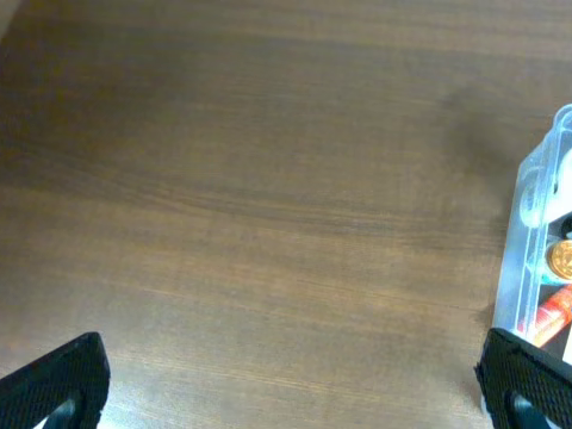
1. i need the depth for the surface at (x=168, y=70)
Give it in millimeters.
About 552 millimeters from the camera.
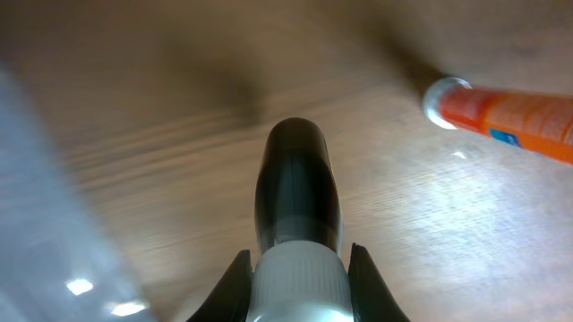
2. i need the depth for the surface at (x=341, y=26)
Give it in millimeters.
About 202 millimeters from the camera.
